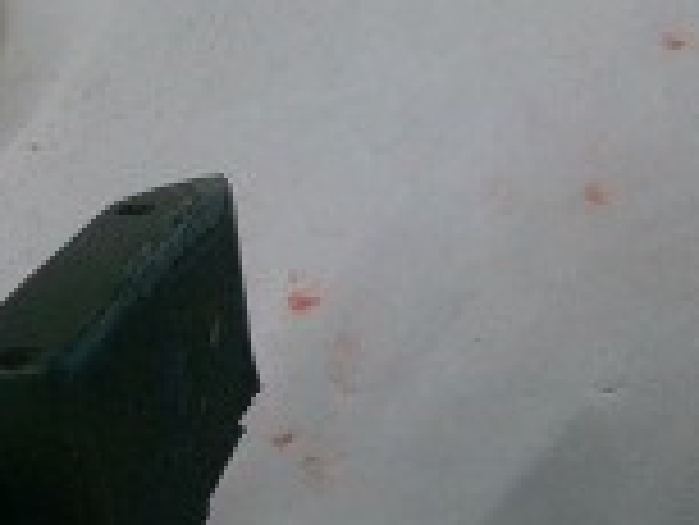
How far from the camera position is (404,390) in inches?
5.37

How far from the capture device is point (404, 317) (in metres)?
0.142

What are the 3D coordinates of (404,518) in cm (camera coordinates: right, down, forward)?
(0.7, 3.3, 12.8)

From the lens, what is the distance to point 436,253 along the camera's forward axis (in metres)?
0.145

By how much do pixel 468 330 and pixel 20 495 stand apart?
7.2 cm

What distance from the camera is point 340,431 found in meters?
0.137

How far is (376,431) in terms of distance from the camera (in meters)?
0.135

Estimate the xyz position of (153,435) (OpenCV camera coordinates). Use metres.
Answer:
(-0.016, 0.015, 0.088)

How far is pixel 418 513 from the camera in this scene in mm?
127

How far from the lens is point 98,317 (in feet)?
0.270

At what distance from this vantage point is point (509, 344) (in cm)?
13.4

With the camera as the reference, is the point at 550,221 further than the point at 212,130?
No

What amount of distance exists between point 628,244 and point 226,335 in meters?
0.060

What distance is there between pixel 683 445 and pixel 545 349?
0.023 meters

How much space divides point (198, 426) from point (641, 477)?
0.056 m

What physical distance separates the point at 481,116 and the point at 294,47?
38 mm

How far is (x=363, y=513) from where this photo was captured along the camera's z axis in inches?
5.12

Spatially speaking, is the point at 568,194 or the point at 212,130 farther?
the point at 212,130

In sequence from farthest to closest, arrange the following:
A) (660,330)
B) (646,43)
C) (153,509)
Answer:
(646,43) → (660,330) → (153,509)

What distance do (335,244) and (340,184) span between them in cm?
1.1

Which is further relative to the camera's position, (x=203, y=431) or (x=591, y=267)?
(x=591, y=267)

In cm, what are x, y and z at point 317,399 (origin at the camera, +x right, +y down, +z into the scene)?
(-0.4, 1.9, 14.0)

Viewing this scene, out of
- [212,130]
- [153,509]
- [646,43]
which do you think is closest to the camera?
[153,509]
